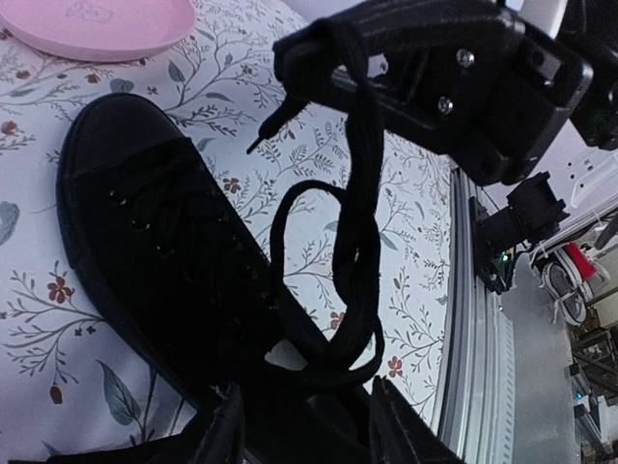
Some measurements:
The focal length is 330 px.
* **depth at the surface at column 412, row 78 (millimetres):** 118
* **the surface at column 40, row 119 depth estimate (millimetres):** 153
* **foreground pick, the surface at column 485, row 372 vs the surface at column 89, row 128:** surface at column 89, row 128
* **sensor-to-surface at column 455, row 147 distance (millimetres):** 126
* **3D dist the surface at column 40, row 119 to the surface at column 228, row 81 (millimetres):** 178
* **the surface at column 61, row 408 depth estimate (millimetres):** 101
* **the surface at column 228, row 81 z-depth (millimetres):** 287
